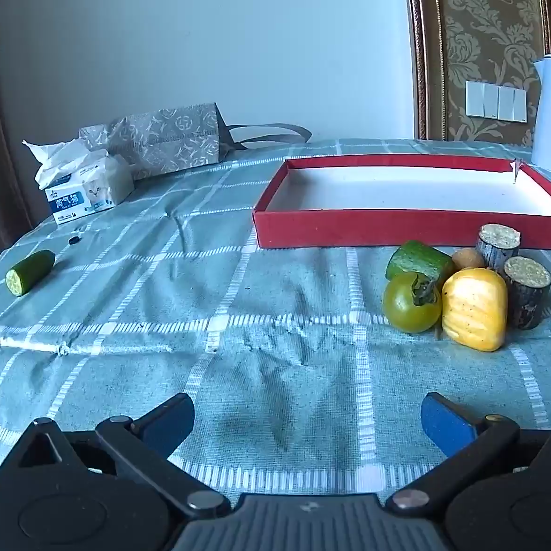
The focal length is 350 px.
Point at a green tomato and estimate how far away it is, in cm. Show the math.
Location: (410, 297)
Edge pixels: (411, 272), (411, 332)
Span in the image = 332 − 272 = 60 px
Real span ≈ 3.3 cm
Depth = focal length × real span ÷ span in the image = 350 × 3.3 ÷ 60 = 19.2 cm
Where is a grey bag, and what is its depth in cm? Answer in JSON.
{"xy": [157, 142], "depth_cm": 54.1}
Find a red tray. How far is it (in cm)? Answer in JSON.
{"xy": [342, 200], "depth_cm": 36.6}
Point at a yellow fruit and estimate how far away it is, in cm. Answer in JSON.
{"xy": [475, 295], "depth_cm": 17.2}
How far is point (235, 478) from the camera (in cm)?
13.5
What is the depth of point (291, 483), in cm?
13.1
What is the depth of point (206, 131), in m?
0.546
